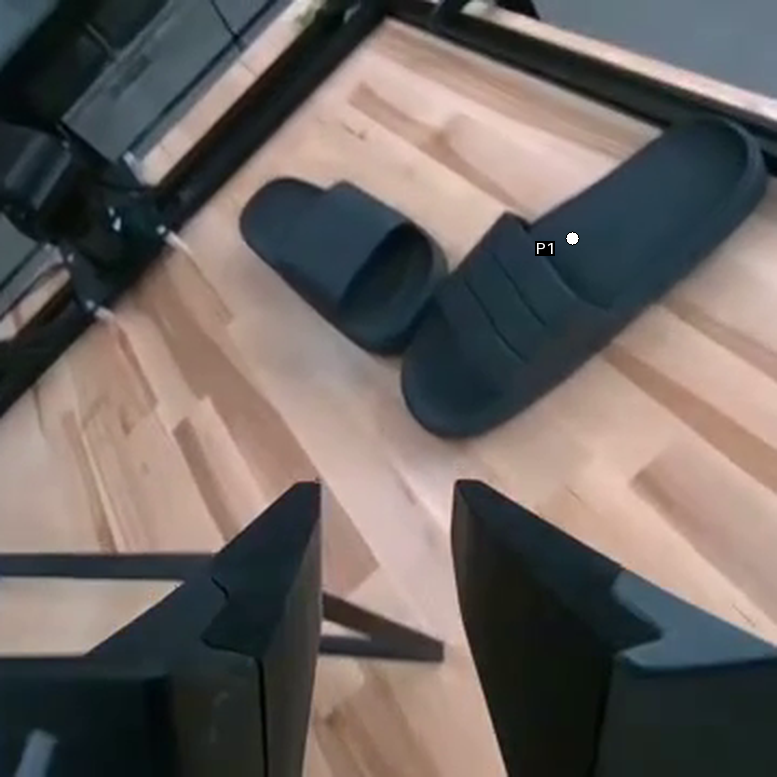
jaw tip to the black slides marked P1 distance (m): 0.349
